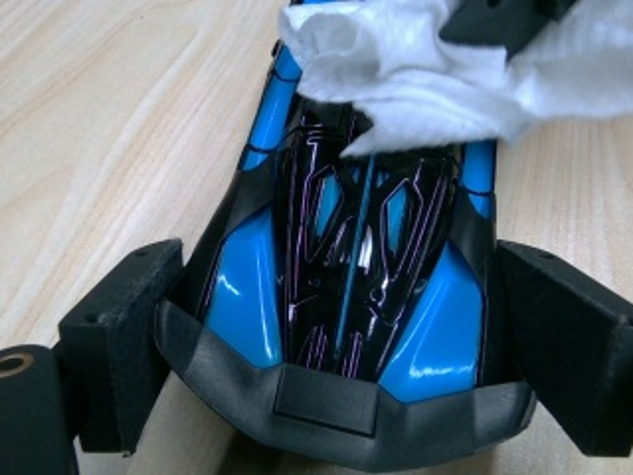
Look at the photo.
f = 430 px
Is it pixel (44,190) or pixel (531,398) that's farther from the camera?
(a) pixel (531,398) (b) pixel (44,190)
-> (b) pixel (44,190)
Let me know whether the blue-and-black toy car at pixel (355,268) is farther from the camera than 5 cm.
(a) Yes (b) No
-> (a) Yes
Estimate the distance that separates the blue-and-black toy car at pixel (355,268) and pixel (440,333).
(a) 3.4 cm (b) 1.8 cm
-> (b) 1.8 cm
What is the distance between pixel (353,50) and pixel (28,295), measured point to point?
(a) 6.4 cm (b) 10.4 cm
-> (b) 10.4 cm
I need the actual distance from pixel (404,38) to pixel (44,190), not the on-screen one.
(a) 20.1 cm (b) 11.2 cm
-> (b) 11.2 cm
